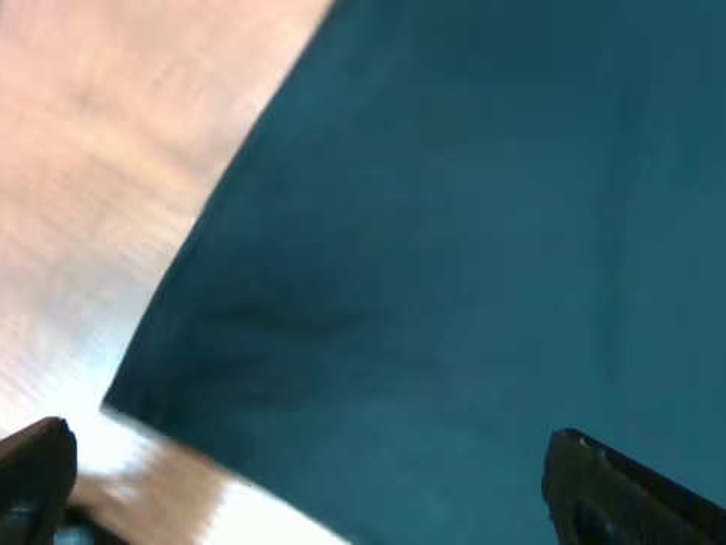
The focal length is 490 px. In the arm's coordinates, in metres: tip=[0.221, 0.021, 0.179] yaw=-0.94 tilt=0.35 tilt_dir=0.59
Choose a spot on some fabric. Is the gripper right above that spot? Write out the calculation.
Fabric: pixel (484, 265)
Where the gripper would land: (305, 296)
Error right in the picture ≈ 0.102 m
Error up in the picture ≈ 0.019 m
Picture right, in the arm's axes = (cos(yaw), sin(yaw)) = (cos(-0.94), sin(-0.94)) = (0.590, -0.808)
Picture up, in the arm's axes = (-sin(yaw), cos(yaw)) = (0.808, 0.590)
Move = error right × picture right + error up × picture up = 0.102 × (0.590, -0.808) + 0.019 × (0.808, 0.590) = (0.076, -0.071) m
Goal = tip + move = (0.221, 0.021) + (0.076, -0.071) = (0.297, -0.050) m
Length of the move = √(0.076² + (-0.071)²) = 0.104 m
Lined up (within 0.02 m)? 0.104 ≥ 0.02, so no
